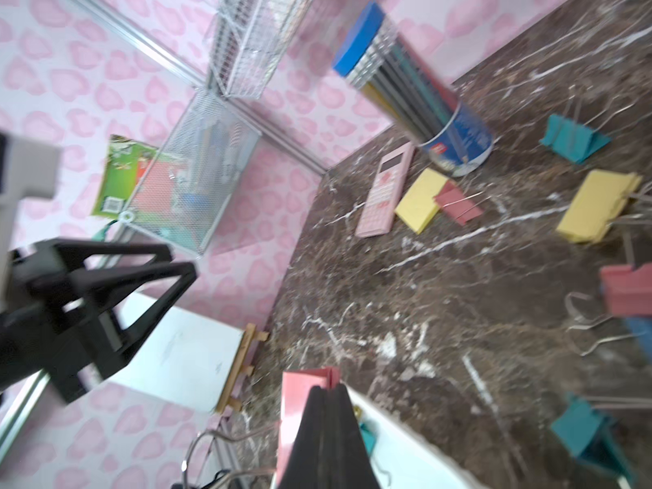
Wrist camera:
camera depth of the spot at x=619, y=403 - 6.6 inches
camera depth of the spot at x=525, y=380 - 8.3 inches
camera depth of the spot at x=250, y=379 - 26.3 inches
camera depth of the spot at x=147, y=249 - 9.1 inches
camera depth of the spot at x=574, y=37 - 12.0 inches
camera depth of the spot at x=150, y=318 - 7.9 inches
